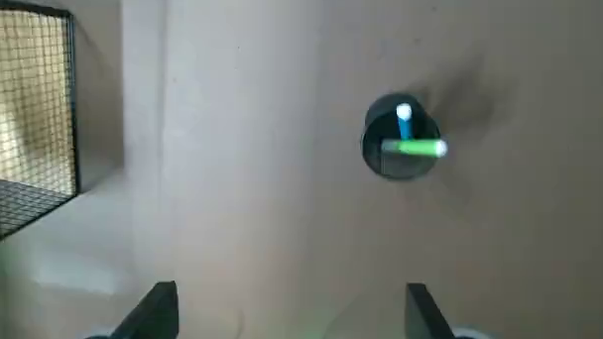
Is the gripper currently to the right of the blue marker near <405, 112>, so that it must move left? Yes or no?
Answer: No.
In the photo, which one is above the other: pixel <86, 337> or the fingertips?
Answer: The fingertips.
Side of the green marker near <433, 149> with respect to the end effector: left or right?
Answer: right
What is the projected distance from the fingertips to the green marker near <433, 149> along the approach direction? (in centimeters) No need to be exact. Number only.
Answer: 27
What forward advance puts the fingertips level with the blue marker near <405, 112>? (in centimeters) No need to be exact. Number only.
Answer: 26
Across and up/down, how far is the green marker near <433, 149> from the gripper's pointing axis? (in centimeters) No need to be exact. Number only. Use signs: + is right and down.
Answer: (14, -3)
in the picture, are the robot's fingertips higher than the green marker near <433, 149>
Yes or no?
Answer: No.
